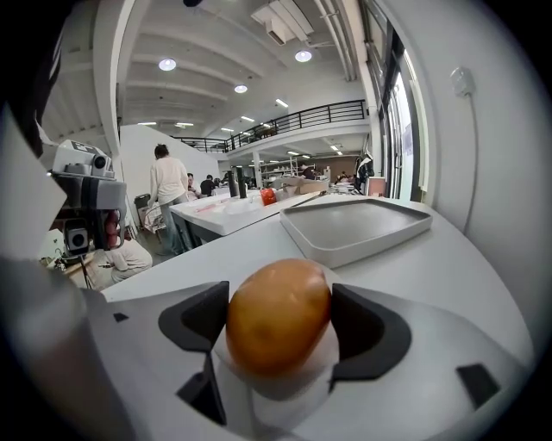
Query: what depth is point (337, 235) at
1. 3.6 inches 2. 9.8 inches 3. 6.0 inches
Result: 2
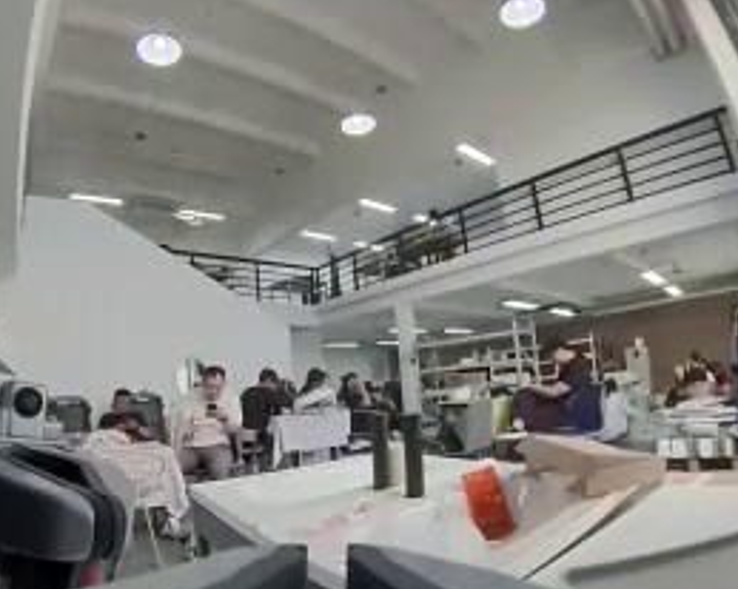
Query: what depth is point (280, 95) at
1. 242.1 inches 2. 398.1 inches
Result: 1
